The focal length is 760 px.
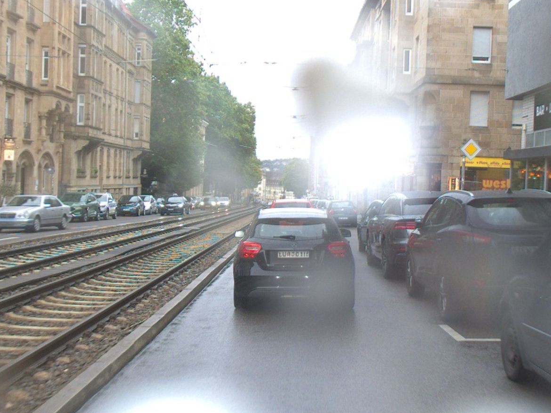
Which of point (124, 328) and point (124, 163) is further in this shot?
point (124, 163)

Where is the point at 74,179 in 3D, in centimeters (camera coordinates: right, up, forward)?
(-1495, 191, 5654)

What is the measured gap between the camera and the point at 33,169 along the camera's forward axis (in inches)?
1882

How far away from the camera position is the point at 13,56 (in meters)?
43.7

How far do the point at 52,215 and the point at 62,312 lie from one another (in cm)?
2107

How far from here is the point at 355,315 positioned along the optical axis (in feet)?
33.8

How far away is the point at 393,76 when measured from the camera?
155 ft

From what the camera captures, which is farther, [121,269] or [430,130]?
[430,130]

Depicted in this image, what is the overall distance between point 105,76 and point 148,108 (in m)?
13.7

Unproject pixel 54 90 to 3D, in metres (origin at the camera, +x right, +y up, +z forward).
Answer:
(-13.97, 7.02, 47.96)

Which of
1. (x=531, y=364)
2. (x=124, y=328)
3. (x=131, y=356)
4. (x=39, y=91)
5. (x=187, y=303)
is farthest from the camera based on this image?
(x=39, y=91)

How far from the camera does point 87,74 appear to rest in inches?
2216

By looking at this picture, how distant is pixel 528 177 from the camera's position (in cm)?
2154

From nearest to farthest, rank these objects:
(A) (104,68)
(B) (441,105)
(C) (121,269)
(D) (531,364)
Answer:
(D) (531,364), (C) (121,269), (B) (441,105), (A) (104,68)

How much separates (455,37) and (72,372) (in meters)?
35.6

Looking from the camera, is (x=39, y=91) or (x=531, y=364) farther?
(x=39, y=91)

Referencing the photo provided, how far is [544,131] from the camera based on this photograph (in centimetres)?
2143

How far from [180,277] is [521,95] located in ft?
43.0

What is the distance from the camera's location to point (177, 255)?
2148cm

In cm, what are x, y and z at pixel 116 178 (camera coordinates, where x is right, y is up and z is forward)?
(-1473, 252, 7042)

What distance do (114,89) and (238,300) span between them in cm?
6071

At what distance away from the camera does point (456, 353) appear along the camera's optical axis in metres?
7.77

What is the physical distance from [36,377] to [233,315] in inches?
155
